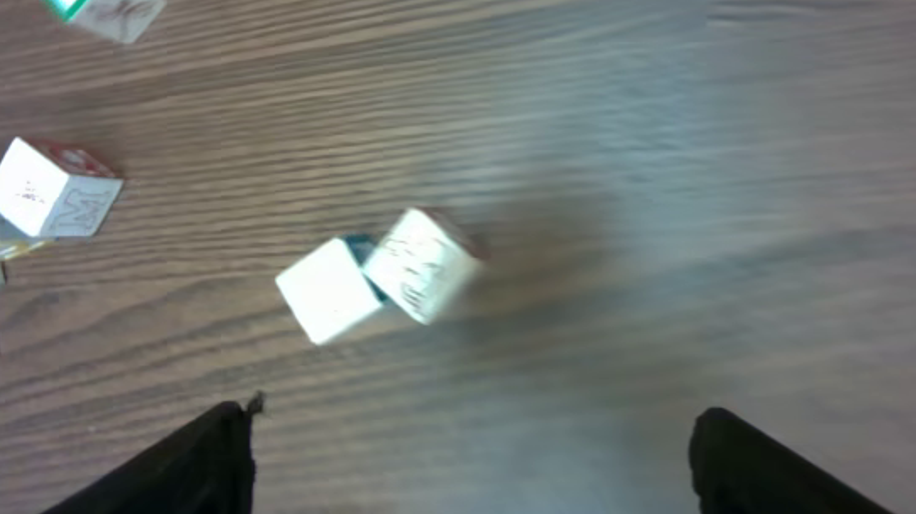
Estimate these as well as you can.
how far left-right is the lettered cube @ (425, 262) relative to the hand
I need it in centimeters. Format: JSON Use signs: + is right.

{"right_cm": -2.1}

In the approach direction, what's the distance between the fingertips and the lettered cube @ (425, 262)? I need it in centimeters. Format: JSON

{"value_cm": 9.7}

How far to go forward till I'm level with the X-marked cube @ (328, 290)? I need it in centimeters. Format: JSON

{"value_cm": 9.8}

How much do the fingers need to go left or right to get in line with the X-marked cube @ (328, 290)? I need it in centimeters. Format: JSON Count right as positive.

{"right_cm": -5.7}

